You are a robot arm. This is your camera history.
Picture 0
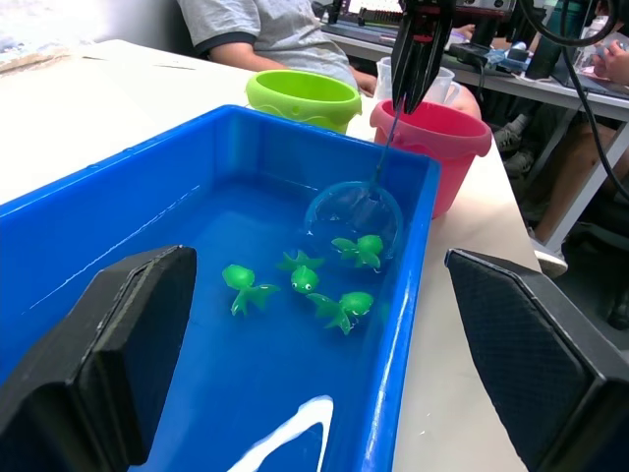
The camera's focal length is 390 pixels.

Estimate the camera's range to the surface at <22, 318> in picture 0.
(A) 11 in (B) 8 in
(B)

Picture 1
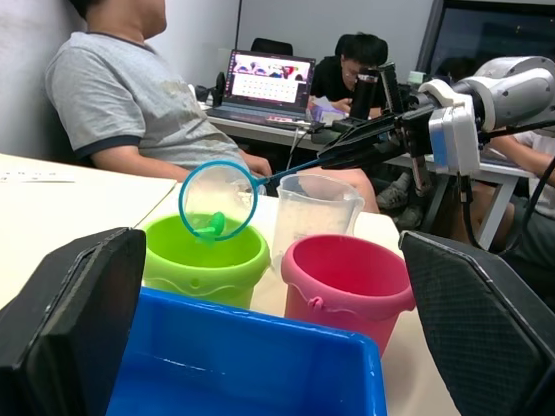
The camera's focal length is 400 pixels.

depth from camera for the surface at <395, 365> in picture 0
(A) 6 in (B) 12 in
(A)

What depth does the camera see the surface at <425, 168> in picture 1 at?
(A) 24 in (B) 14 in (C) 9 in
(B)

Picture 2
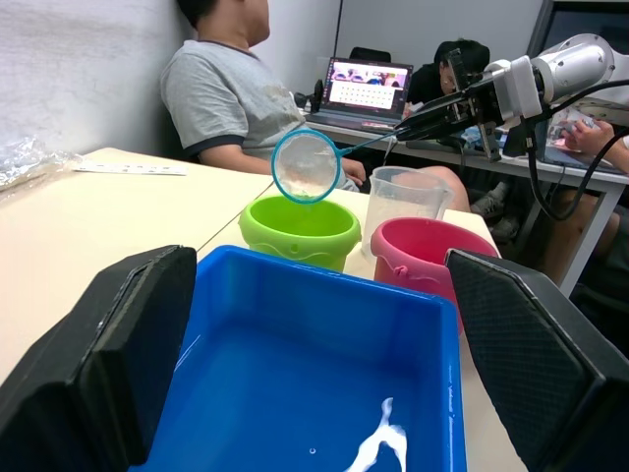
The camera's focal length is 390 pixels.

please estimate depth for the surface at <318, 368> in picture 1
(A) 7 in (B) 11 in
(B)

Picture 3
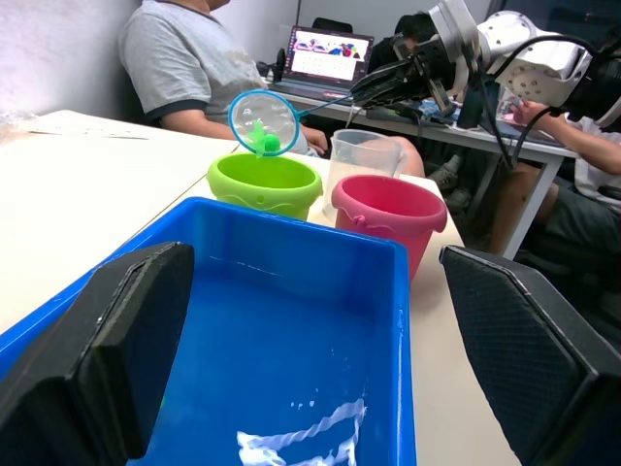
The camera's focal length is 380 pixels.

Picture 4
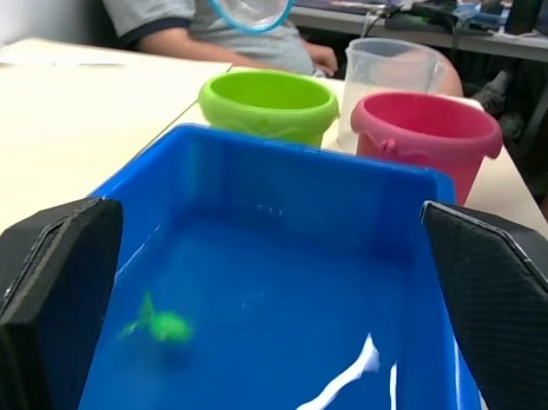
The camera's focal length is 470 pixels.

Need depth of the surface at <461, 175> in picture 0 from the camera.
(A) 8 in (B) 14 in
(B)

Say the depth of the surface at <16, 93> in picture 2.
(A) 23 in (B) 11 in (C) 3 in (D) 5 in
(A)

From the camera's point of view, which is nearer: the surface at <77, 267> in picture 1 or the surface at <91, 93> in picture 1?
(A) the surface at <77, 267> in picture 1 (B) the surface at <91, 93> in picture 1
(A)

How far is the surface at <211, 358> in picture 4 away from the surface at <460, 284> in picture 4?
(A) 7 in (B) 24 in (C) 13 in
(A)

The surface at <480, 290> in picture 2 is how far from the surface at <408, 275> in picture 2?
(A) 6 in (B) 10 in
(B)

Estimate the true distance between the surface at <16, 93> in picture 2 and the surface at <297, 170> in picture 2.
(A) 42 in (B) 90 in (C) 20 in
(C)

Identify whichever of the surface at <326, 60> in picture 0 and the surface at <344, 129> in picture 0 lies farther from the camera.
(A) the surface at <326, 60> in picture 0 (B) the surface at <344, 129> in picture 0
(A)

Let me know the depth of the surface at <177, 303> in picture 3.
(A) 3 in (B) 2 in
(A)

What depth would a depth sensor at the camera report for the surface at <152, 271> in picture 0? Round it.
3 in

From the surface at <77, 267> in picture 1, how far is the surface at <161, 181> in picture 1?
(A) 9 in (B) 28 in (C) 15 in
(B)

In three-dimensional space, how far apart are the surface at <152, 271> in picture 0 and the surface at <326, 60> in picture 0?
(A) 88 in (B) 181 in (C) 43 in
(C)

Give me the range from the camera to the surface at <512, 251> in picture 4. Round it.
3 in

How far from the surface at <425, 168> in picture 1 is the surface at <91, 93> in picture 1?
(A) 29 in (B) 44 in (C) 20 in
(A)

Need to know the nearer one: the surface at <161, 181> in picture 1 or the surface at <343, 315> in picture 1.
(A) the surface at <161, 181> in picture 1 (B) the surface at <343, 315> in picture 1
(B)

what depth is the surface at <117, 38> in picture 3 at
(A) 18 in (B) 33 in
(B)

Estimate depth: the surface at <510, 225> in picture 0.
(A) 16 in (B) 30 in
(A)

